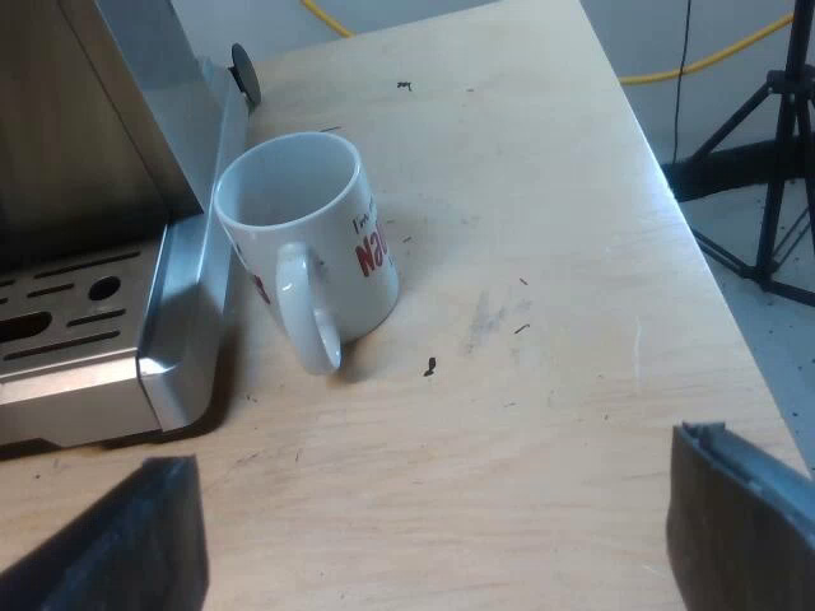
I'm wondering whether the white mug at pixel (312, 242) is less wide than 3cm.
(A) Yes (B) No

B

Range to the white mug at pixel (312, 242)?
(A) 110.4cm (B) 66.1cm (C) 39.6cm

C

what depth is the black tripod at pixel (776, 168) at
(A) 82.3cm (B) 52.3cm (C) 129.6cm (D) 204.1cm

C

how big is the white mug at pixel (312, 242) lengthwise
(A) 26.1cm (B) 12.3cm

B

